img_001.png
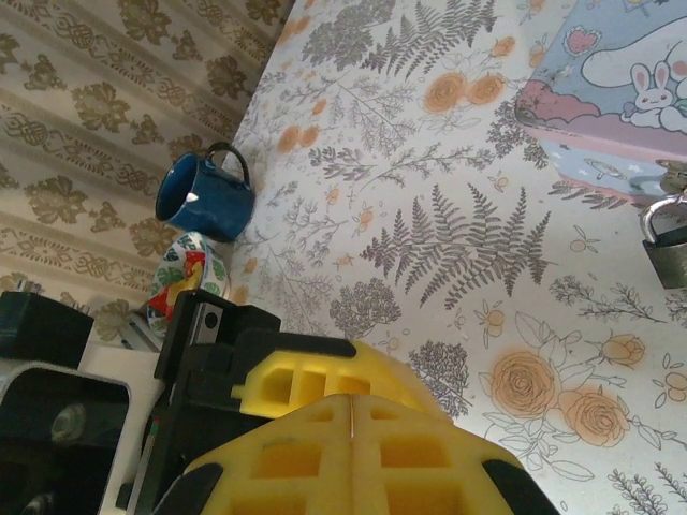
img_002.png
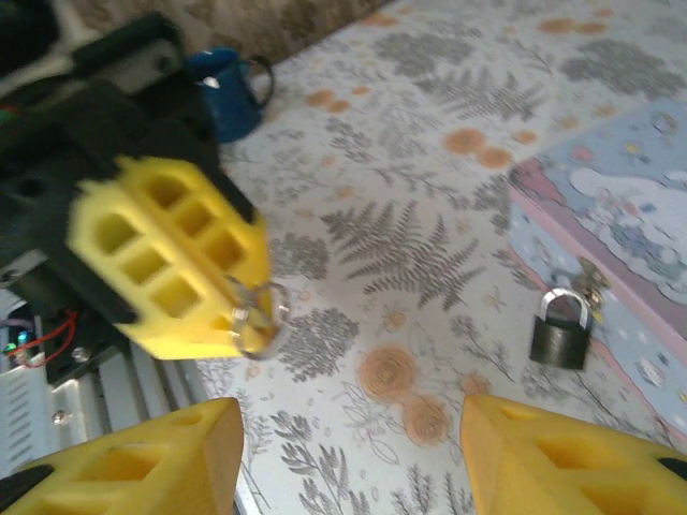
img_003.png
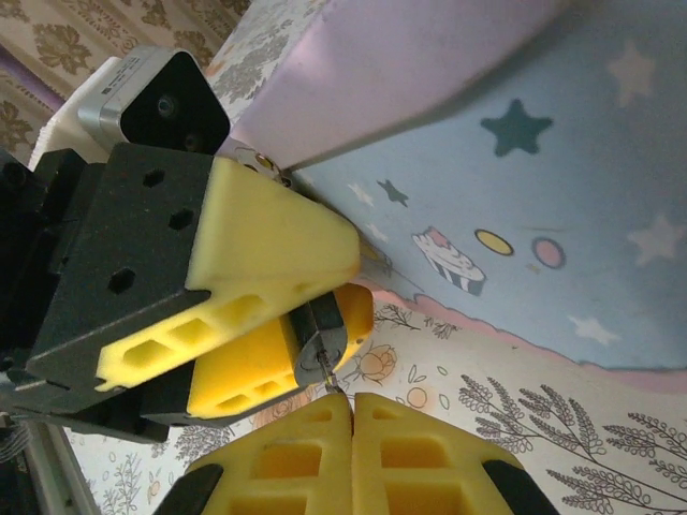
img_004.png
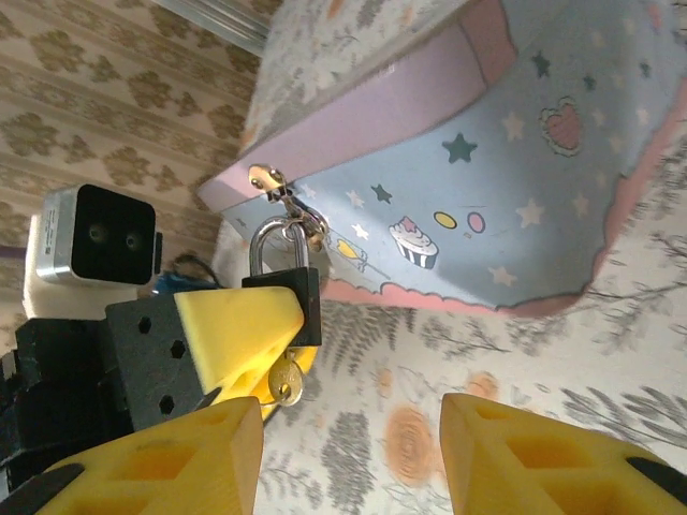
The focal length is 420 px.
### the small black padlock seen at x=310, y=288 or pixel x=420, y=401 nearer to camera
The small black padlock seen at x=310, y=288.

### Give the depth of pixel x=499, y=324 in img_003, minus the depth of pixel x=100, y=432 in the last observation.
-2.3 inches.

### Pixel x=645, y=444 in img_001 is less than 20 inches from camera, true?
Yes.

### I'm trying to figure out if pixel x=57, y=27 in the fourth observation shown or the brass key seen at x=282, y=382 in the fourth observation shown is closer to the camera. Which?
The brass key seen at x=282, y=382 in the fourth observation shown.

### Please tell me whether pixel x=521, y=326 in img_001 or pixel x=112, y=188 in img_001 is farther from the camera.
Pixel x=112, y=188 in img_001.

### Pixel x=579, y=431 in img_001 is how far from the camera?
8.8 inches.

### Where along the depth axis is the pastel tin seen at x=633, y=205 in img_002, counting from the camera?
9.2 inches.

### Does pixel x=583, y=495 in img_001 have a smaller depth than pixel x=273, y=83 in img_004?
Yes.

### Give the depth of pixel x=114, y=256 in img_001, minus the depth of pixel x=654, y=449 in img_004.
19.1 inches.

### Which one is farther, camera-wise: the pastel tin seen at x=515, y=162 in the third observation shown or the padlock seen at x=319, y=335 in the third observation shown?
The padlock.

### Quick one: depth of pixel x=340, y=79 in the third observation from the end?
22.1 inches.

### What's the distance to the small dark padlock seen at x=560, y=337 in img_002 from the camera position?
9.7 inches.

